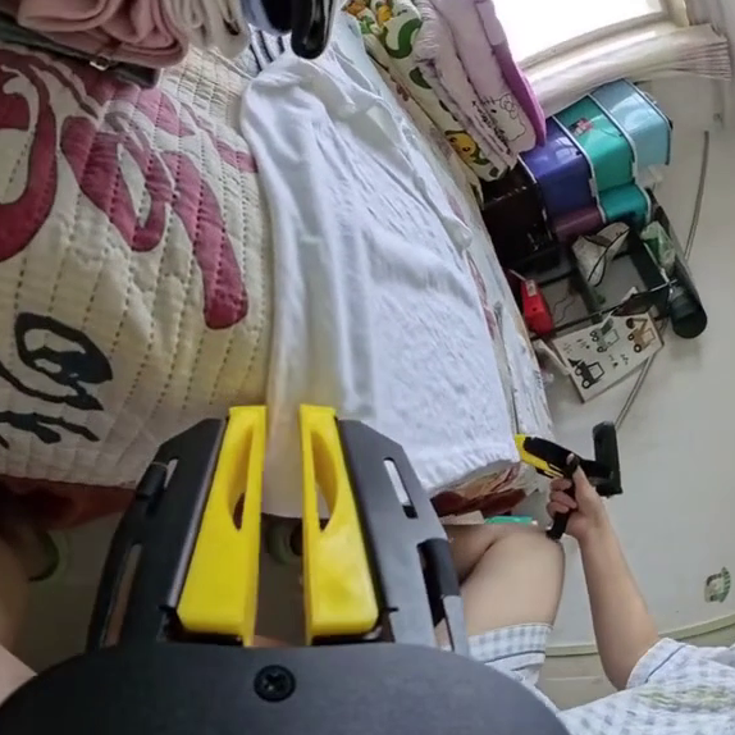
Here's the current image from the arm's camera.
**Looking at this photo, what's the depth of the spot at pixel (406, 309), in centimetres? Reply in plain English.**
The camera is separated from the spot at pixel (406, 309) by 39.2 cm.

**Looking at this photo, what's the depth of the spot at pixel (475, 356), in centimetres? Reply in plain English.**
The camera is separated from the spot at pixel (475, 356) by 59.8 cm.

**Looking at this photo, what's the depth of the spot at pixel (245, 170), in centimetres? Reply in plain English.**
The camera is separated from the spot at pixel (245, 170) by 25.0 cm.

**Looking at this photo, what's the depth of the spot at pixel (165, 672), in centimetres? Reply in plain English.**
The camera is separated from the spot at pixel (165, 672) by 3.7 cm.

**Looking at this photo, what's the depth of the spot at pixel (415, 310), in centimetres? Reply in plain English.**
The camera is separated from the spot at pixel (415, 310) by 41.6 cm.

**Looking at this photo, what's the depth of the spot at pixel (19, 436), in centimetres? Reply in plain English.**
The camera is separated from the spot at pixel (19, 436) by 16.1 cm.

